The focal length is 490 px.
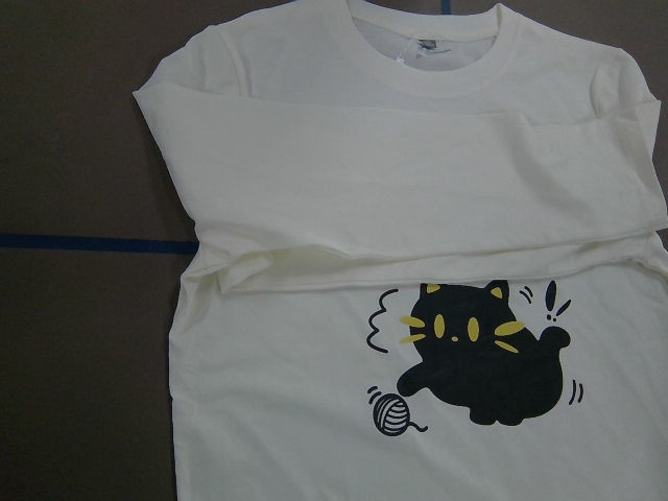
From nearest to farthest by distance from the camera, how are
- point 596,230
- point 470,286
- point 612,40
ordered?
point 470,286
point 596,230
point 612,40

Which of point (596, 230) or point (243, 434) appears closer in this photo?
point (243, 434)

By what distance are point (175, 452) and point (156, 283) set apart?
0.395 ft

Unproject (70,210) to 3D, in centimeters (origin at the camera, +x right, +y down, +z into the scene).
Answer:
(-19.4, -3.2, 35.7)

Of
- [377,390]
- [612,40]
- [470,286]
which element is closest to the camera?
[377,390]

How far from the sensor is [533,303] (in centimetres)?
42.3

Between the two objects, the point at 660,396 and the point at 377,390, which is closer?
the point at 377,390

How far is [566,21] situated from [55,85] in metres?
0.50

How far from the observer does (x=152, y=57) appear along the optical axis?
0.40 m

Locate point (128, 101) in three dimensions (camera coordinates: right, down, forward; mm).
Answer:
(-163, -120, 385)

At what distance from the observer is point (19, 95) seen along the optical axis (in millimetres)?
366

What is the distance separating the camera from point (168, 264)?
365 millimetres

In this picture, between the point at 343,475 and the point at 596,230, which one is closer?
the point at 343,475

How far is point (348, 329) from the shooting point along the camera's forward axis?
0.38 m

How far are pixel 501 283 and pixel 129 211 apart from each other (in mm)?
309

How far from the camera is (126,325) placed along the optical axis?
349 mm

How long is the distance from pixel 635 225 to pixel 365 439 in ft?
1.10

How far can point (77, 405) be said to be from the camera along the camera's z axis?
33.0 cm

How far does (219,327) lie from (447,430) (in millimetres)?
195

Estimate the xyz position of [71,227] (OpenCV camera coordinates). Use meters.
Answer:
(-0.192, -0.019, 0.354)

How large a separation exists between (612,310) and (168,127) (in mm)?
417

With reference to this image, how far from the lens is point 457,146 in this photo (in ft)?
1.46

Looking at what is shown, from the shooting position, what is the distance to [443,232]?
41.5 cm
